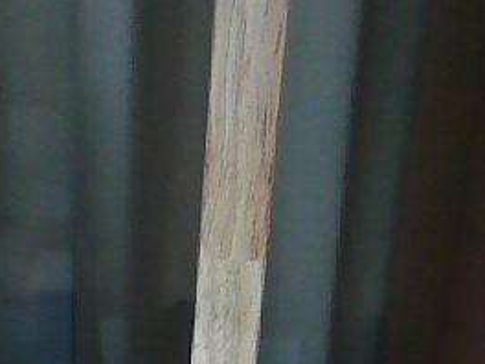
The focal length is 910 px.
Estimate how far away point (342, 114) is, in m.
0.66
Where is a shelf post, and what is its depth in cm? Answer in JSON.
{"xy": [241, 186], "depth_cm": 23.2}
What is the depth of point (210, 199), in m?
0.23
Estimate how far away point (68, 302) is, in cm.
68.0
